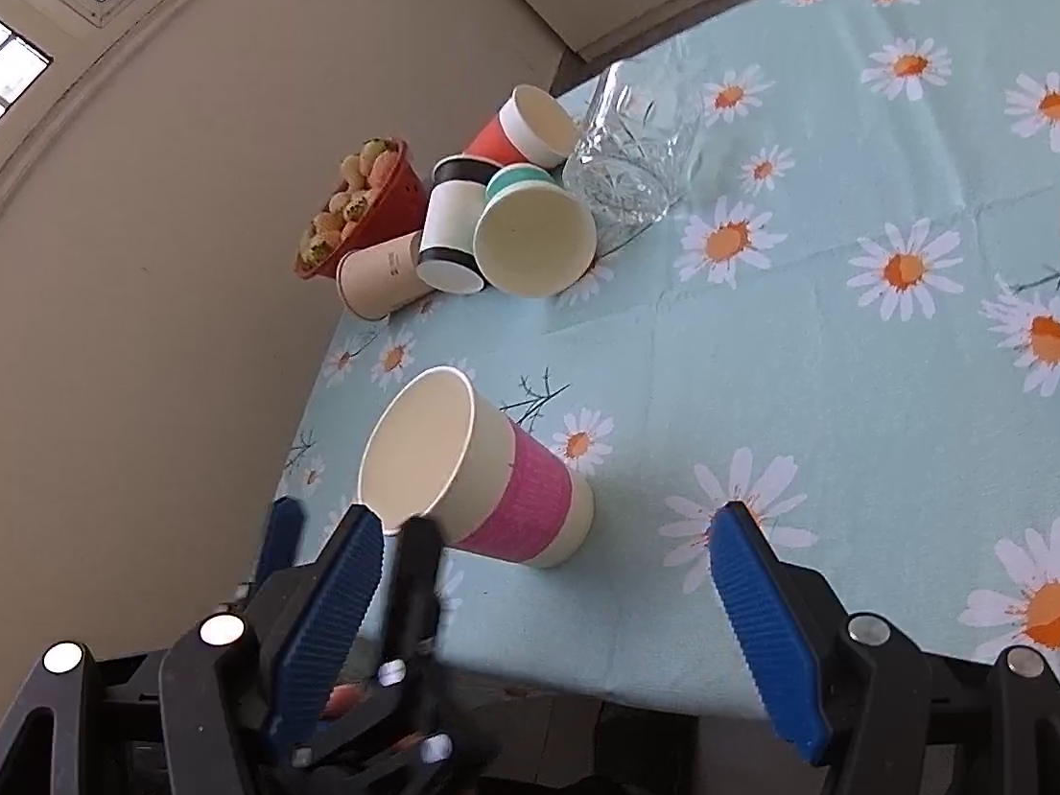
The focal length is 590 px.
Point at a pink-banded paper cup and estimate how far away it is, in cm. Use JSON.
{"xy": [444, 455], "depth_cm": 23.3}
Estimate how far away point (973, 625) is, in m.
0.139
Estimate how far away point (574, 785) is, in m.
0.478
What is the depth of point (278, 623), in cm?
7.7
